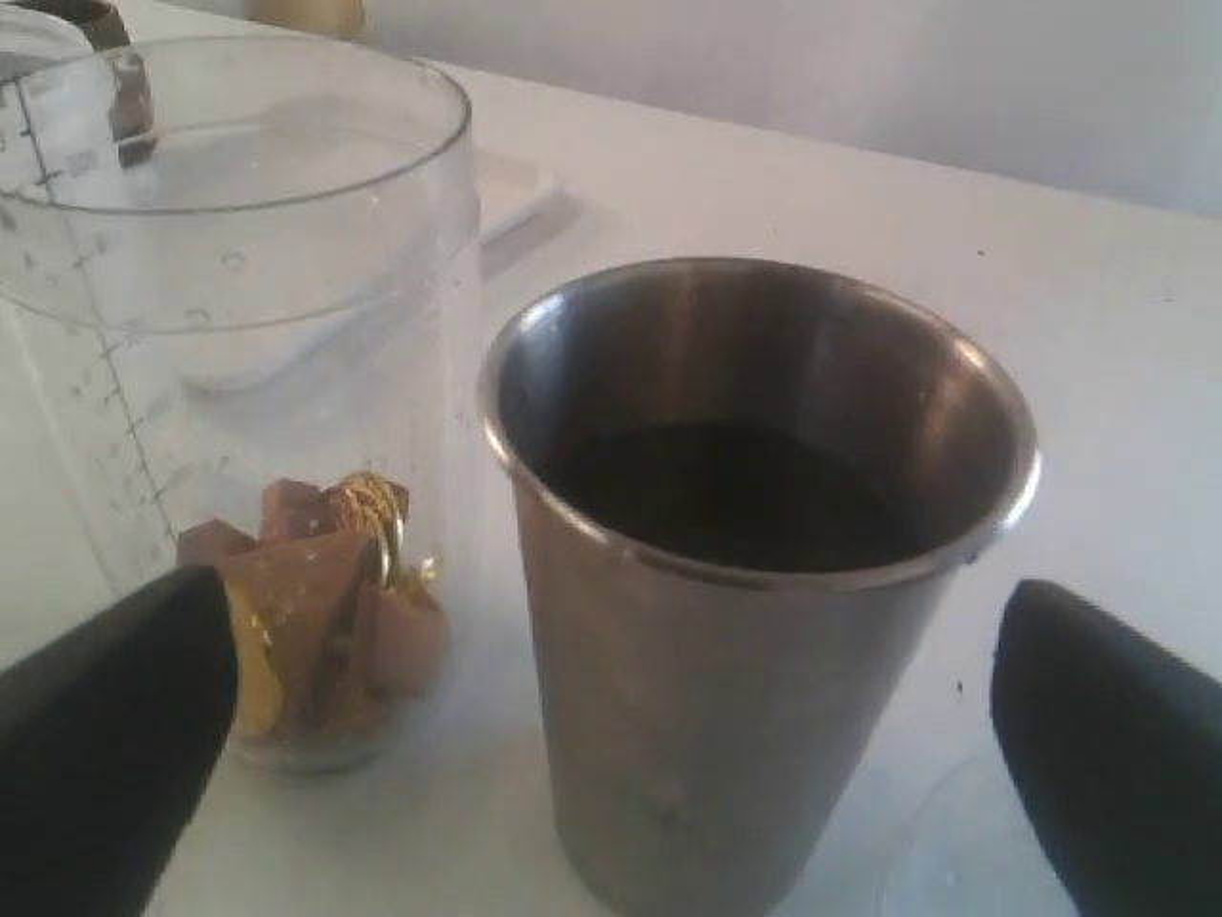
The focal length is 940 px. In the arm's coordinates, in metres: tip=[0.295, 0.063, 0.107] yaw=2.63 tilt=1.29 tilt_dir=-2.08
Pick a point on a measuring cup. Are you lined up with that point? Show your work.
Measuring cup: at (243, 316)
Where the gripper would land, going straight down: below the picture
Error right in the picture: about -0.063 m
Error up in the picture: about 0.061 m
Picture right, in the arm's axes = (cos(yaw), sin(yaw)) = (cos(2.63), sin(2.63)) = (-0.872, 0.490)
Picture up, in the arm's axes = (-sin(yaw), cos(yaw)) = (-0.490, -0.872)
Move = error right * picture right + error up * picture up = -0.063 * (-0.872, 0.490) + 0.061 * (-0.490, -0.872) = (0.025, -0.084) m
Target = tip + move = (0.295, 0.063) + (0.025, -0.084) = (0.320, -0.021) m
Length of the move = sqrt(0.025^2 + (-0.084)^2) = 0.088 m
Lined up (within 0.02 m)? 0.088 >= 0.02, so no
